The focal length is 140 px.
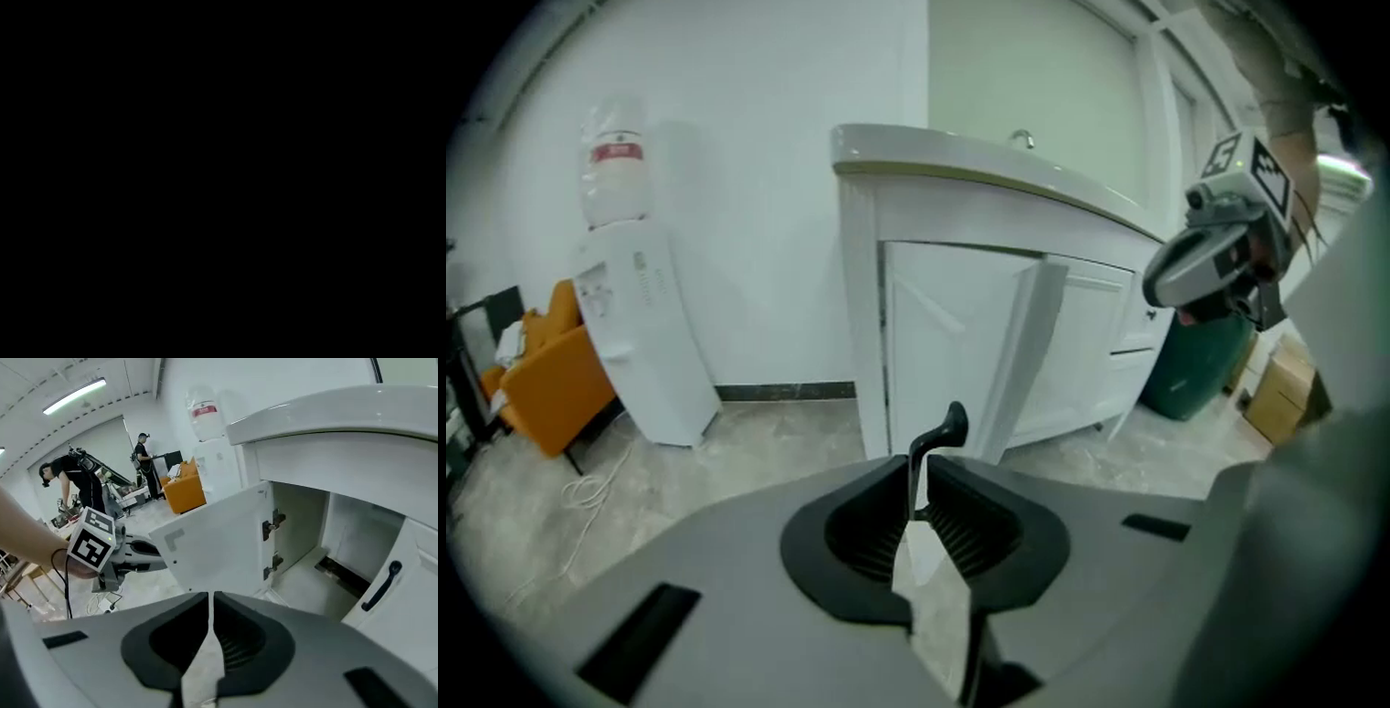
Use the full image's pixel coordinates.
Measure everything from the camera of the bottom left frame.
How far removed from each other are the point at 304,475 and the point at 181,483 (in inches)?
62.41

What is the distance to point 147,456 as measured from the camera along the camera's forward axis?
9.298 feet

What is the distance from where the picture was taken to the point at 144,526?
2.200 meters

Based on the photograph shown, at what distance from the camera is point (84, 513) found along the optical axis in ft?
0.560

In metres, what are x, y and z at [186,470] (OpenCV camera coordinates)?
(-0.560, -1.101, 2.264)

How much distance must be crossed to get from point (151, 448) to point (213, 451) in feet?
10.340

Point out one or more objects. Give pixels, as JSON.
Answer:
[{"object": "flat white cabinet door", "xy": [208, 539]}]

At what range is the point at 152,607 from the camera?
77 mm

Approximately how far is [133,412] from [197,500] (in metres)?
3.441

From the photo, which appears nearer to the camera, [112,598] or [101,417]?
[112,598]

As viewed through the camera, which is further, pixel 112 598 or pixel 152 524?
pixel 152 524

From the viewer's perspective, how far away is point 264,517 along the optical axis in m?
0.352

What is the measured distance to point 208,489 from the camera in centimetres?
123.5

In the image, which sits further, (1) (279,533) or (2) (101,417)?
(2) (101,417)

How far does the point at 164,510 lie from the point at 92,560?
103.57 inches

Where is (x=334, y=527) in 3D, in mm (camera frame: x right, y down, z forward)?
(603, -21, 607)

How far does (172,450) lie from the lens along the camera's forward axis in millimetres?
3251

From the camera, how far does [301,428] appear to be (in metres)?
0.151
